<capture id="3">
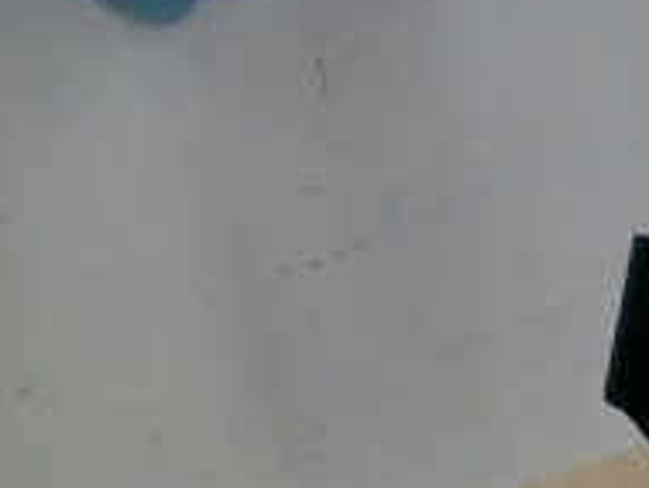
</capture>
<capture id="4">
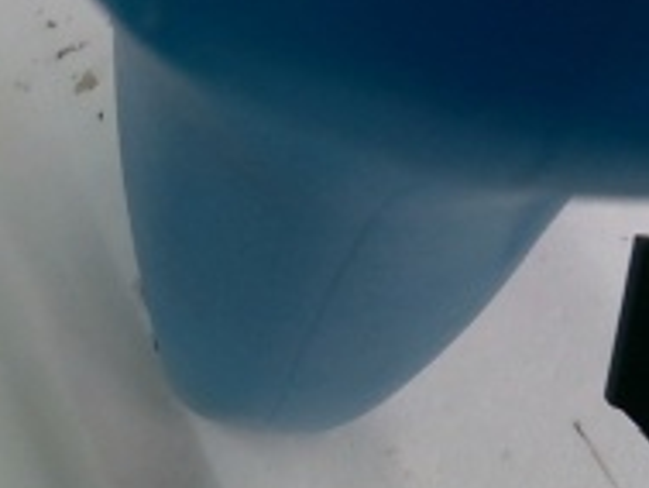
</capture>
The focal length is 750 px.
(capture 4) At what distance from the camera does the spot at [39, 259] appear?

161 mm.

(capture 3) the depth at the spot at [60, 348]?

266 mm.

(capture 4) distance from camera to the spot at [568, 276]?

178 mm.

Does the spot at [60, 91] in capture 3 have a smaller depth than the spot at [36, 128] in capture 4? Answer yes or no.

No.

